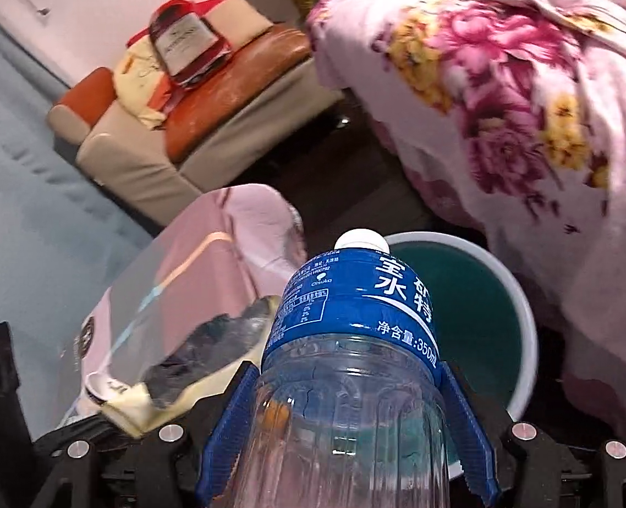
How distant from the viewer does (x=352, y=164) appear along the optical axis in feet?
3.877

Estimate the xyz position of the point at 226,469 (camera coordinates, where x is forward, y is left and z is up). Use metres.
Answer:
(0.071, 0.024, -0.054)

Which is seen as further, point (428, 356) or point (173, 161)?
point (173, 161)

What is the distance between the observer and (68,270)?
2.617 feet

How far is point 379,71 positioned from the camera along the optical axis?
404 mm

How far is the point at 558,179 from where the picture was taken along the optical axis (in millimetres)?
189

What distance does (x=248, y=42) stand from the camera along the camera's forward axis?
121.0 cm

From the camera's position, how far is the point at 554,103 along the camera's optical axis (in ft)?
0.567

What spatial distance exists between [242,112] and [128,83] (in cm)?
63.2

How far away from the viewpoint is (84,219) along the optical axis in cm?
94.3

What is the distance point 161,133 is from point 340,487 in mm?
1500

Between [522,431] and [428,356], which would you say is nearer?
[522,431]

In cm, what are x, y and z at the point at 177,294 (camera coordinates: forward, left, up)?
(40.1, 17.1, -4.8)

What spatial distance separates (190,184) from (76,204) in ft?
1.447

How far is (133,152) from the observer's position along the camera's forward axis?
3.438 feet

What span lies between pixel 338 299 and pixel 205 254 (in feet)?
1.091

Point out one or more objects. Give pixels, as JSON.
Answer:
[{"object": "bin", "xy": [479, 322]}, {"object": "empty clear bottle", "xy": [348, 405]}]
